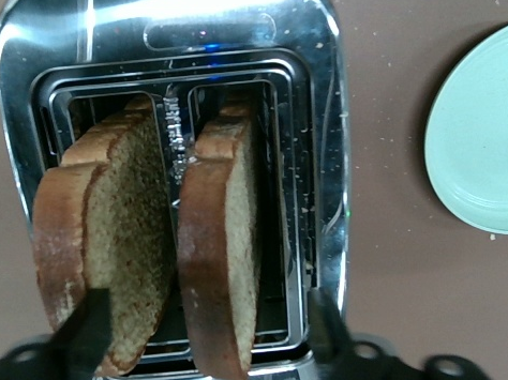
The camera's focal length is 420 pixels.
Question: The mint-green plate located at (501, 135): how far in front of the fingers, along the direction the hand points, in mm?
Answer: 218 mm

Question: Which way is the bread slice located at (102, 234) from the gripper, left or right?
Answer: left

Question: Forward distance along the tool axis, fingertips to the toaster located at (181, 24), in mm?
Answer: 10 mm

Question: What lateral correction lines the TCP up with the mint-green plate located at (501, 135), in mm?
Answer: right by 252 mm

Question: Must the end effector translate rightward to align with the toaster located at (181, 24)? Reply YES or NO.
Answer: NO

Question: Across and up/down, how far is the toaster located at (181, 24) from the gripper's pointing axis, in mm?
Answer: left by 11 mm; up by 110 mm

